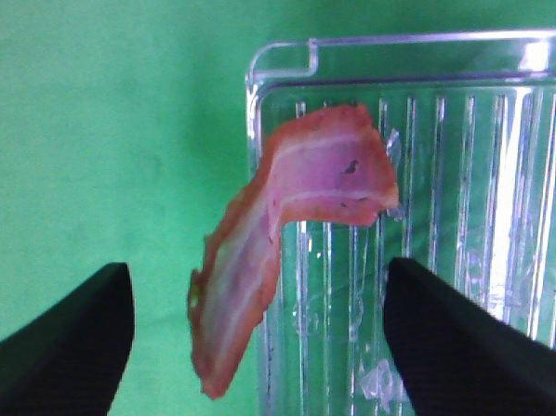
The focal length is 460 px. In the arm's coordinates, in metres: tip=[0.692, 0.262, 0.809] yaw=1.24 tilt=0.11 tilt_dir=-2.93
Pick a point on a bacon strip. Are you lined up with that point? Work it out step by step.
Bacon strip: at (282, 212)
Where the gripper would land: (257, 277)
Offset right in the picture ≈ 0.007 m
Offset up in the picture ≈ -0.002 m
Picture right, in the arm's axes = (cos(yaw), sin(yaw)) = (cos(1.24), sin(1.24)) = (0.325, 0.946)
Picture up, in the arm's axes = (-sin(yaw), cos(yaw)) = (-0.946, 0.325)
Move = offset right × picture right + offset up × picture up = 0.007 × (0.325, 0.946) + (-0.002) × (-0.946, 0.325) = (0.004, 0.006) m
New position = tip + move = (0.692, 0.262) + (0.004, 0.006) = (0.696, 0.268) m
Distance to move = √(0.004² + 0.006²) = 0.007 m
Lined up (within 0.02 m)? 0.007 < 0.02, so yes
